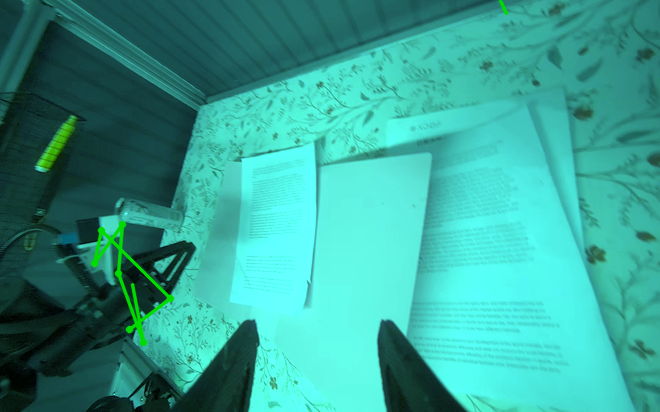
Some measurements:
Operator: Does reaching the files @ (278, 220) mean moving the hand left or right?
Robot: My answer: left.
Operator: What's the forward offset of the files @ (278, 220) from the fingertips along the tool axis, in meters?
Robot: 0.342 meters from the fingertips.
